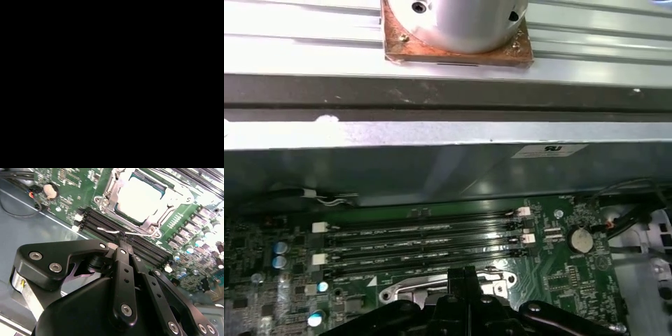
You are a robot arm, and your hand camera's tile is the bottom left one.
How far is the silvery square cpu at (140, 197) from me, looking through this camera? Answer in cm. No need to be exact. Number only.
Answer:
16
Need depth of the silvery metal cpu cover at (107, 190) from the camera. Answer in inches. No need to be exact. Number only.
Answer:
7
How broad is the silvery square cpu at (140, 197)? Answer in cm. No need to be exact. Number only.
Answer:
5
